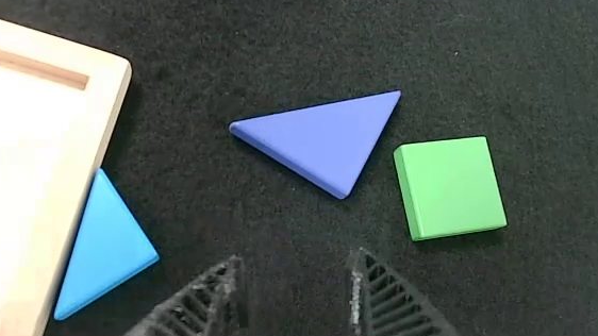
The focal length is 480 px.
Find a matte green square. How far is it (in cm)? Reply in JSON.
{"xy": [448, 187], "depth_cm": 17.6}
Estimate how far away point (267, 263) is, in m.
0.165
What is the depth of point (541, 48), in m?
0.212
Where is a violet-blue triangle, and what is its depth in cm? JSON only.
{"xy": [322, 140], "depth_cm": 17.2}
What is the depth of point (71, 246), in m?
0.150
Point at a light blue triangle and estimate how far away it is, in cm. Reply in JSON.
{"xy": [99, 244], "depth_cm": 14.9}
